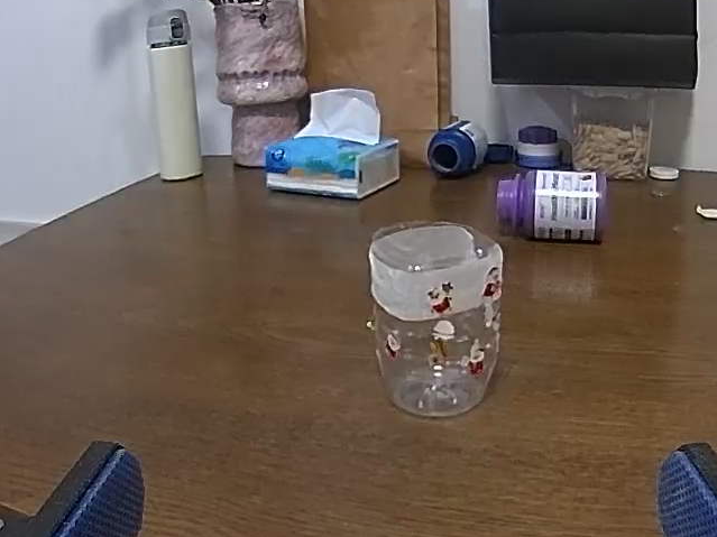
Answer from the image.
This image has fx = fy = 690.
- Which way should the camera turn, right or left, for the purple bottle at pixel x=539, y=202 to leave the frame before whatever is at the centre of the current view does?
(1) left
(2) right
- 1
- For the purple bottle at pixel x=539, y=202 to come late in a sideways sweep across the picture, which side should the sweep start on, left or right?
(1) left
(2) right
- 1
